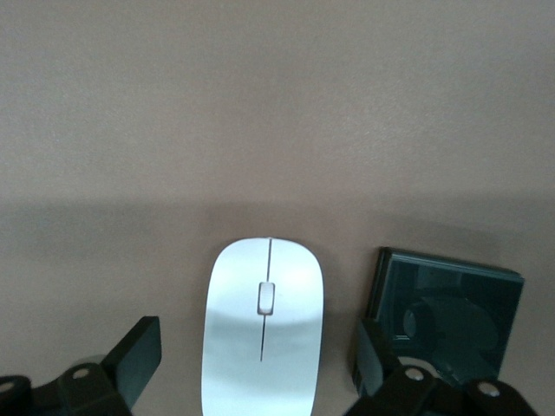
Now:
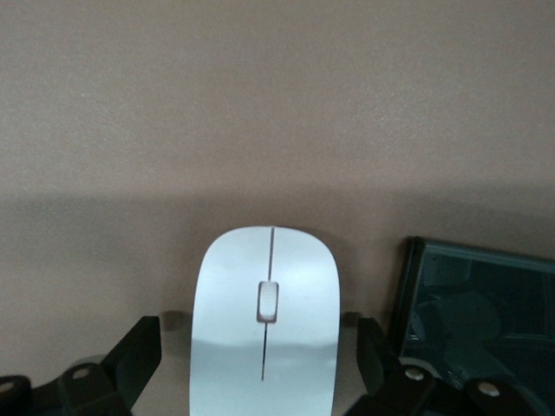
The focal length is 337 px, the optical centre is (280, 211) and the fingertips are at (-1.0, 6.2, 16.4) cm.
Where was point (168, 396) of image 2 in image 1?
[181, 376]
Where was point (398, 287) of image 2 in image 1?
[371, 288]
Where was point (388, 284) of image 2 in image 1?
[363, 286]
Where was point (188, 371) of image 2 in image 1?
[201, 351]
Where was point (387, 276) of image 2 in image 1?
[362, 279]
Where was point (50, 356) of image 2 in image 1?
[71, 342]
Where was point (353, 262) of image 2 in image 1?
[334, 267]
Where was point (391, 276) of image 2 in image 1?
[365, 279]
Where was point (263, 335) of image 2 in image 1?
[262, 326]
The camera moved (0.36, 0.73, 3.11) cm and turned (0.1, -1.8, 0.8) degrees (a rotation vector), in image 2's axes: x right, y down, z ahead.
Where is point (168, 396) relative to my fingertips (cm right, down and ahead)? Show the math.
Same point in image 1: (181, 376)
Lens distortion: small
With the camera's turn undone = (181, 376) rotated by (-0.1, 1.8, -0.8) degrees = (195, 377)
Parallax in x = 195 − 168 = 27 px
Pixels from centre = 195 − 280 = -85 px
Depth = (focal length × move right − pixels from centre × move ahead) / parallax = (337 × 0.36 − (-85) × 3.11) / 27 = (121.32 − (-264.35)) / 27 = 385.67 / 27 = 14.3 cm
Right of the camera = (x − centre x) × depth / focal length = (168 − 280) × 14.3 / 337 = -4.8 cm
Down from the camera = (y − centre y) × depth / focal length = (396 − 211) × 14.3 / 337 = 7.9 cm
From the fingertips = (right, down, depth) − fingertips = (-4.8, 7.9, 14.3) − (-1.0, 6.2, 16.4) = (-3.8, 1.7, -2.1) cm
Is that point where the fingertips would close? maybe
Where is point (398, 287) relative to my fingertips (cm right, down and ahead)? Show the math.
Same point in image 1: (371, 288)
Lens distortion: small
With the camera's turn undone = (371, 288) rotated by (-0.1, 1.8, -0.8) degrees = (384, 288)
Parallax in x = 384 − 398 = -14 px
Pixels from centre = 384 − 280 = 104 px
Depth = (focal length × move right − pixels from centre × move ahead) / parallax = (337 × 0.36 − 104 × 3.11) / (-14) = (121.32 − 323.44) / (-14) = -202.12 / (-14) = 14.4 cm
Right of the camera = (x − centre x) × depth / focal length = (398 − 280) × 14.4 / 337 = 5.0 cm
Down from the camera = (y − centre y) × depth / focal length = (287 − 211) × 14.4 / 337 = 3.2 cm
From the fingertips = (right, down, depth) − fingertips = (5.0, 3.2, 14.4) − (-1.0, 6.2, 16.4) = (6.0, -3.0, -2.0) cm
Is that point where the fingertips would close? no
